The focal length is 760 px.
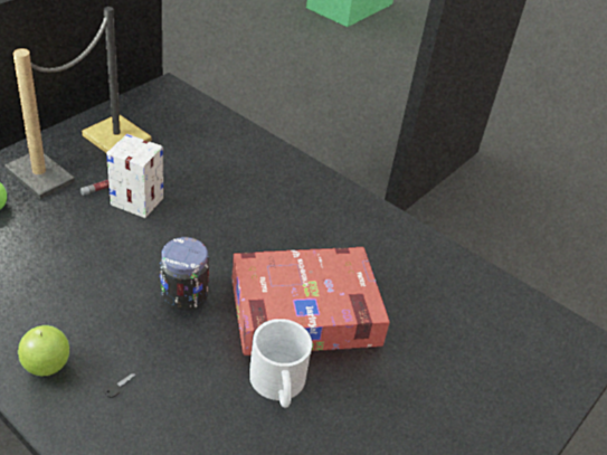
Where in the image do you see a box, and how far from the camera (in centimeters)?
(311,296), 121.6 centimeters

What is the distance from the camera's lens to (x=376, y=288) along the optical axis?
124.4 cm

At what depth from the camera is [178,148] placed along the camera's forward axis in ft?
5.12

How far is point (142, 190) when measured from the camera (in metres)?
1.35

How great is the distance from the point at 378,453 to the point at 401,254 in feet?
1.35

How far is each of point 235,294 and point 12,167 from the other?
0.53m

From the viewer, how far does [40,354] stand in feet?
3.53

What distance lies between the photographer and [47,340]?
1.09 m

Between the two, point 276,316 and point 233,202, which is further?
point 233,202

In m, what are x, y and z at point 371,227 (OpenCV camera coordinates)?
(0.128, 0.000, 1.443)

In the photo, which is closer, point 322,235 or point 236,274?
point 236,274

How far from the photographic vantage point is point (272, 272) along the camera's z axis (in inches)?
49.05

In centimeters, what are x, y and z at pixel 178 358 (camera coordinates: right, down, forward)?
(-19.3, 20.2, 117.2)

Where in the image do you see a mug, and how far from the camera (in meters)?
(280, 349), 1.187 meters

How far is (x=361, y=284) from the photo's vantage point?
124.8 centimetres

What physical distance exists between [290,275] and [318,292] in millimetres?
55

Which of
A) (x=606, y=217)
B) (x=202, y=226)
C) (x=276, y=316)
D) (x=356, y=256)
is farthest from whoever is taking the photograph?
(x=606, y=217)

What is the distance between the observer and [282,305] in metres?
1.20

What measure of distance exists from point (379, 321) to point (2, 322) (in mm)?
593

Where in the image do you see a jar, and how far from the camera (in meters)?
[185, 273], 1.182 meters
